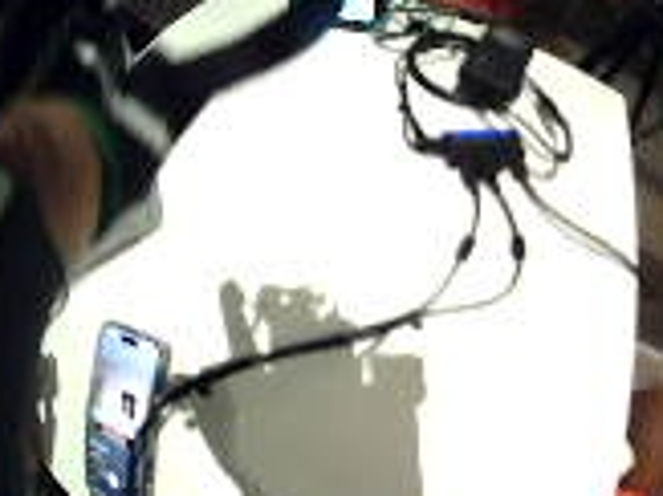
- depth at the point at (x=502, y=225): 28.3 centimeters
